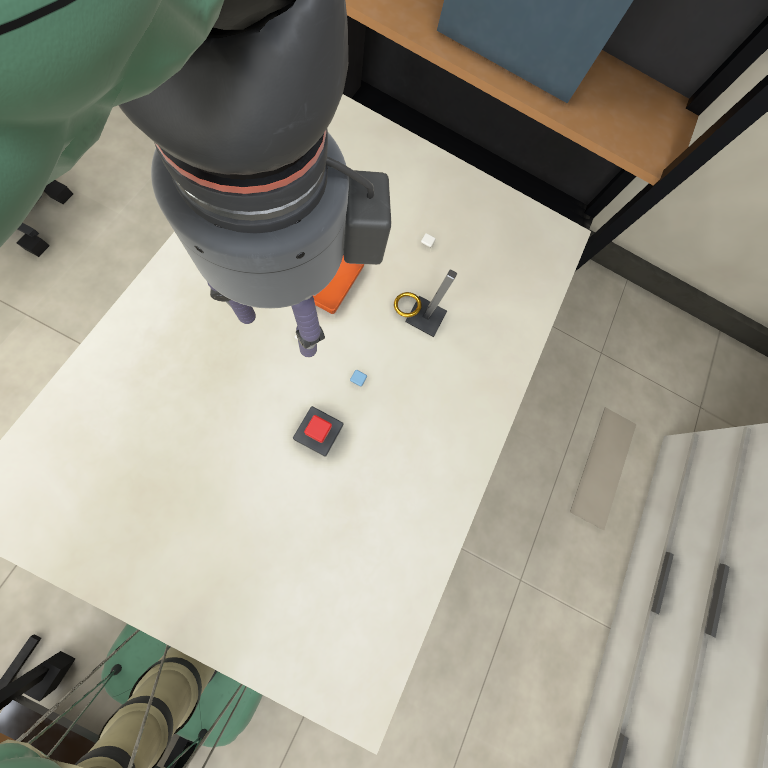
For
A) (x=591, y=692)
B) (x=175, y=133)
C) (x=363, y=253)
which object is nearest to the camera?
(x=175, y=133)

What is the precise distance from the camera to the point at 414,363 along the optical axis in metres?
1.013

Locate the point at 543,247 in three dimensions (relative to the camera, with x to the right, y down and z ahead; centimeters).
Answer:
(49.5, -42.3, 116.7)

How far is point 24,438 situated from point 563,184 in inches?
81.52

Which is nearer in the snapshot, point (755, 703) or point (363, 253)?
point (363, 253)

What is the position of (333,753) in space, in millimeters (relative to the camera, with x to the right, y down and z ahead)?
(-186, 1363, 1388)

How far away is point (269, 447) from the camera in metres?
0.906

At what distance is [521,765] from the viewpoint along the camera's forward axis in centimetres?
146.6

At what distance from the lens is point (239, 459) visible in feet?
2.920

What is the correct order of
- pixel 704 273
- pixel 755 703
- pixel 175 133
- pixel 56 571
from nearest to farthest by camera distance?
pixel 175 133 → pixel 56 571 → pixel 755 703 → pixel 704 273

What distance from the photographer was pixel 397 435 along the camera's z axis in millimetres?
959

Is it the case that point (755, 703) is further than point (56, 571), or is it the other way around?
point (755, 703)

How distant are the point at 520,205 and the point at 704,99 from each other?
65.4 centimetres

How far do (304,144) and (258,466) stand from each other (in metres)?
0.863

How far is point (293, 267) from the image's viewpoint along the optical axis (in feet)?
0.555

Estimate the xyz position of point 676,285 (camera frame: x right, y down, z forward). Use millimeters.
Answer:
(1553, -523, 1998)

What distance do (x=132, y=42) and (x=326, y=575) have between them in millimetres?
944

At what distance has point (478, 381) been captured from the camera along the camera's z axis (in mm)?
1027

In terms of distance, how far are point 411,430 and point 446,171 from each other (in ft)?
2.712

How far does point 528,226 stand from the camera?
1.178 m

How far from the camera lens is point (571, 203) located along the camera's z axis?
66.88 inches

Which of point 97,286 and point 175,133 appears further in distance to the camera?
point 97,286

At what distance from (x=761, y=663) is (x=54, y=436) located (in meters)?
2.013
